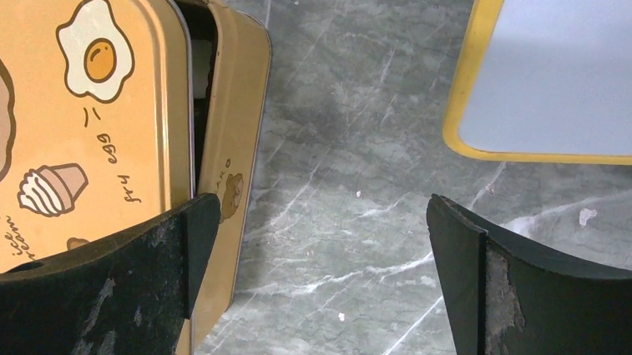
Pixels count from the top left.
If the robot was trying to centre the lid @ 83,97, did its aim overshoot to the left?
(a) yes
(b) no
(b)
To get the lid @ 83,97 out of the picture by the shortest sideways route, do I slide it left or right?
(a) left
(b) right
(a)
